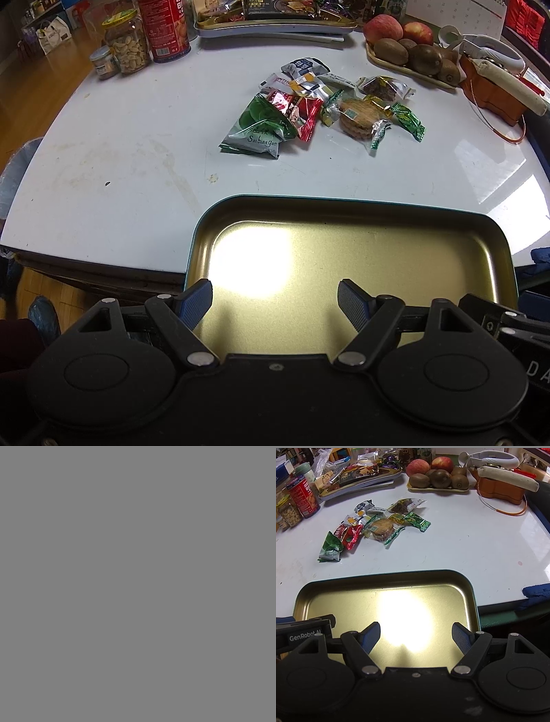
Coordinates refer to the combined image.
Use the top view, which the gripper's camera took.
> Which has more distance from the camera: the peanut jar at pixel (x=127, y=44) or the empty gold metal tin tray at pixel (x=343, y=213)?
the peanut jar
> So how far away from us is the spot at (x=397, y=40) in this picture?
approximately 0.354 meters
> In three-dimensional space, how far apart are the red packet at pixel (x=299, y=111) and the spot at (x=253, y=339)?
approximately 0.231 meters
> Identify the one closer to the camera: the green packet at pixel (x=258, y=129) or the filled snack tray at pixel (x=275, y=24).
the green packet
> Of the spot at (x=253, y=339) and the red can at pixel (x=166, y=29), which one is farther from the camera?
the red can at pixel (x=166, y=29)
